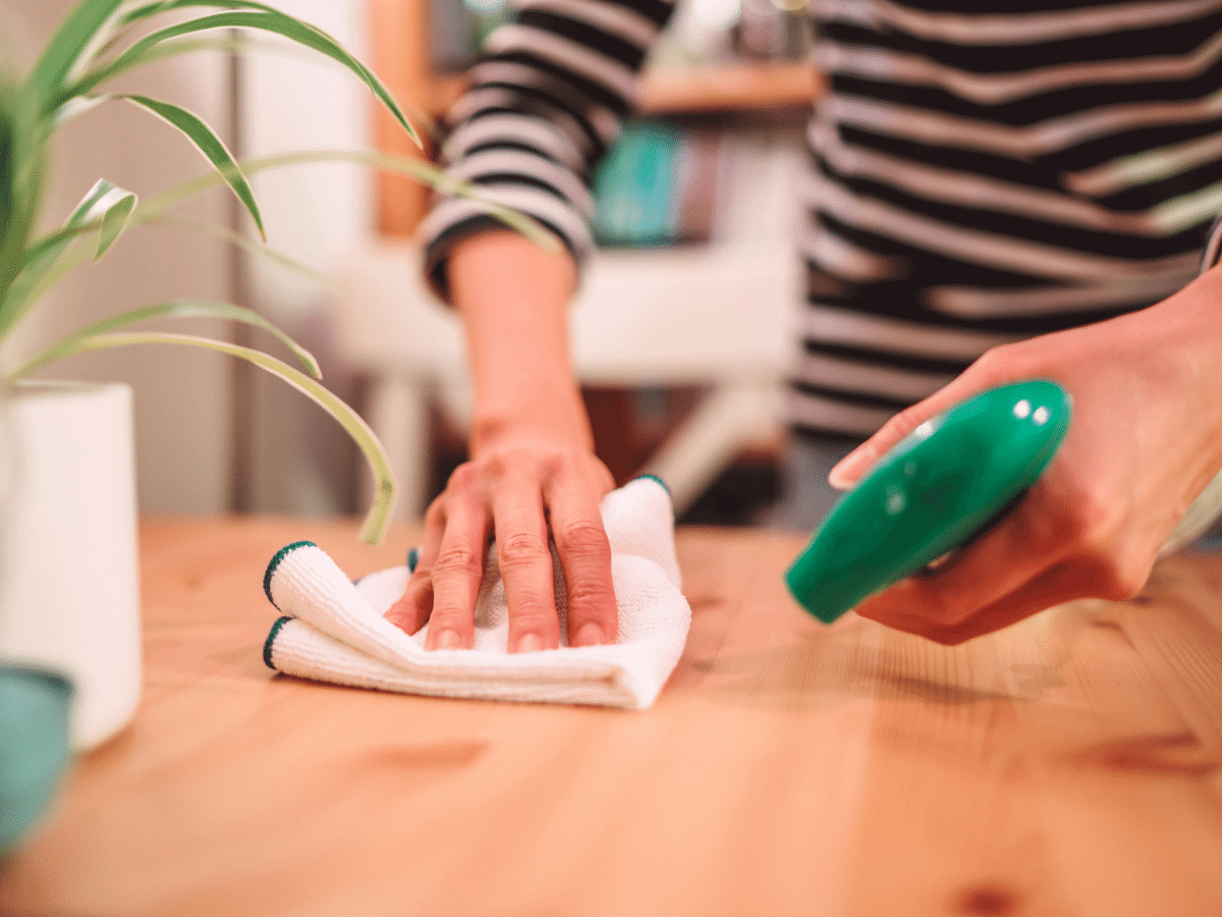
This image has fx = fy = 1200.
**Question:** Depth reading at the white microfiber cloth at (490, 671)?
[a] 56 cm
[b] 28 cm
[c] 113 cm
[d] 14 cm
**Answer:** [a] 56 cm

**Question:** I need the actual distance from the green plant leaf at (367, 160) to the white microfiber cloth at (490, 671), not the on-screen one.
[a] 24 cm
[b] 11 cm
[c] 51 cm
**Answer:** [a] 24 cm

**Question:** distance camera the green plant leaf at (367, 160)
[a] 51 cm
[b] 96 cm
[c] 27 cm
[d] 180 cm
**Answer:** [a] 51 cm

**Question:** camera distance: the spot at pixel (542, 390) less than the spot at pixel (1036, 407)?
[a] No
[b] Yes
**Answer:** [a] No

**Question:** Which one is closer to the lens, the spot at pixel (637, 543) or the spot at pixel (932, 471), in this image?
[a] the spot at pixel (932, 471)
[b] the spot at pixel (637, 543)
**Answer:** [a] the spot at pixel (932, 471)

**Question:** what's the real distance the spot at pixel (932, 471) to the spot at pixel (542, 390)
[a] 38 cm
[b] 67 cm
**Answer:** [a] 38 cm

